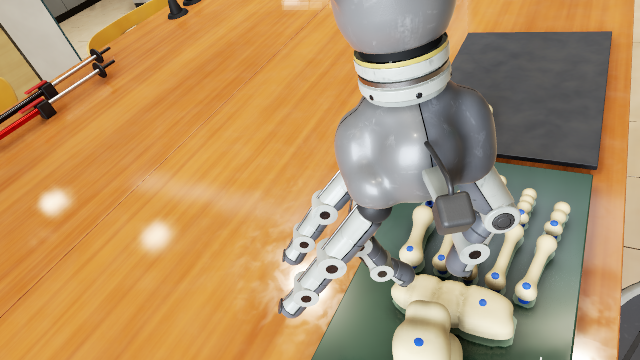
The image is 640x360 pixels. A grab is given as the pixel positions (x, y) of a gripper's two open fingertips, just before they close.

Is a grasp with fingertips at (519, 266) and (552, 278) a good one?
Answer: Yes

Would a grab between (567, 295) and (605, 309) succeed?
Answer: No

